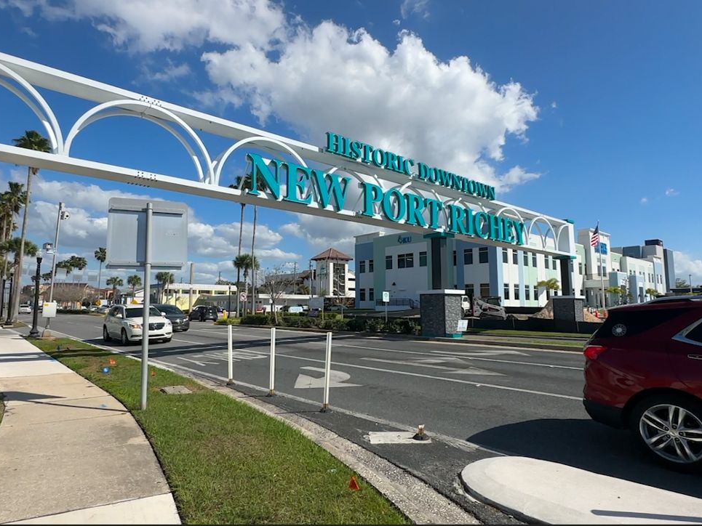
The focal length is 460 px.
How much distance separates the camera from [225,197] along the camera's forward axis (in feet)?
47.2

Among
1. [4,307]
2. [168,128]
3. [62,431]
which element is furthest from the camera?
[4,307]

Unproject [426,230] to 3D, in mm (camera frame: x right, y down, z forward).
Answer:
(3376, -1459, 20975)

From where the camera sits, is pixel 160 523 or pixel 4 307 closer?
pixel 160 523

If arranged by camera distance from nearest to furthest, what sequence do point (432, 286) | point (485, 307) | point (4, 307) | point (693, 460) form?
point (693, 460), point (432, 286), point (485, 307), point (4, 307)

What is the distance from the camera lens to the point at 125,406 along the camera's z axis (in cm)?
673

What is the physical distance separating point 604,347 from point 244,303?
41.4 meters

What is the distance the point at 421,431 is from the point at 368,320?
2149 cm

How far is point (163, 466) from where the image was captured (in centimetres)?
422

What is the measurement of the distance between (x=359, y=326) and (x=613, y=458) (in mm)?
20996

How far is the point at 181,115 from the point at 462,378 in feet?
34.5

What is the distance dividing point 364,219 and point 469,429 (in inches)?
502

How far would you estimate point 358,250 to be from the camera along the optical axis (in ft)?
206

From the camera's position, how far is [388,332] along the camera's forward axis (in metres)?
24.0

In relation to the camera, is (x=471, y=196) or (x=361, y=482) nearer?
(x=361, y=482)

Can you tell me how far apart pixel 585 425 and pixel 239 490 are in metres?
4.88

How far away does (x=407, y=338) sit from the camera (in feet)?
71.6

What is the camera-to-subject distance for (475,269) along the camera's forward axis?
52.0m

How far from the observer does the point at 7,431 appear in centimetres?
531

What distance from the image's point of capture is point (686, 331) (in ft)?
15.8

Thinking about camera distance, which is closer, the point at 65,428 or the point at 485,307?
the point at 65,428

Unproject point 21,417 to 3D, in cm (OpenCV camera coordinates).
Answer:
(-450, 211, 599)

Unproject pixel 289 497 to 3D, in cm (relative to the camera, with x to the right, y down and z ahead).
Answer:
(-48, 184, 357)
